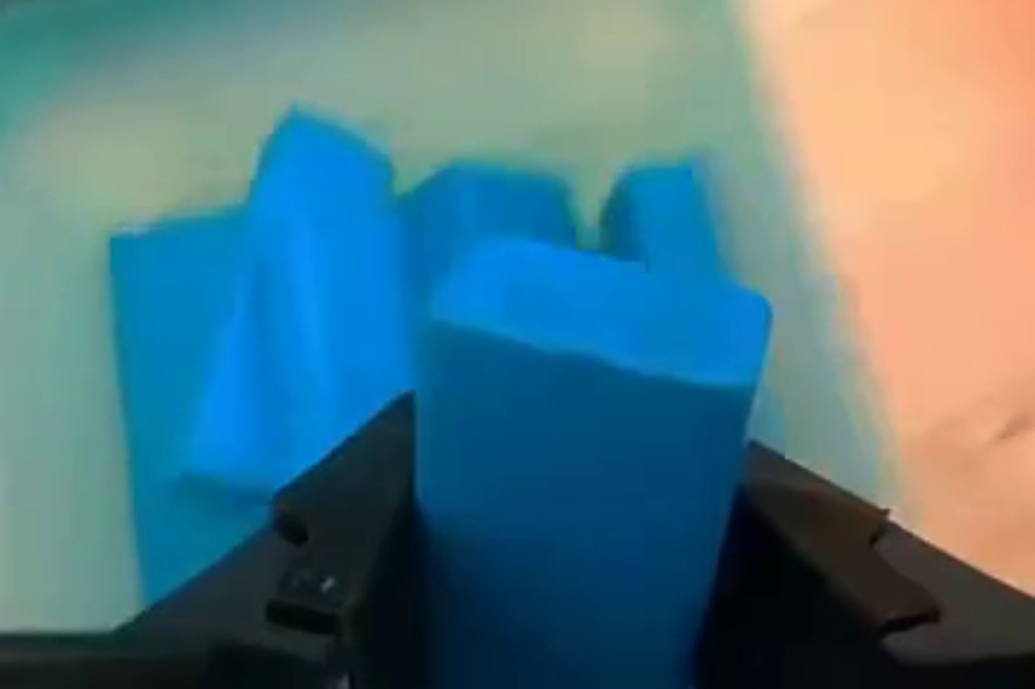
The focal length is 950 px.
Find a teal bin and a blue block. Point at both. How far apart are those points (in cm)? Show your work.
Teal bin: at (513, 39), depth ≈ 22.1 cm
Blue block: at (591, 359), depth ≈ 6.8 cm
Difference in the image plane ≈ 6.4 cm
Depth difference = 22.1 - 6.8 = 15.3 cm
Distance = sqrt(difference in the image plane^2 + depth difference^2) = sqrt(6.4^2 + 15.3^2) = 16.6 cm
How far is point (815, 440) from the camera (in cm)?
19.8
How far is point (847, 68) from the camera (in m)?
0.222
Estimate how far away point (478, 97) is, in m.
0.217
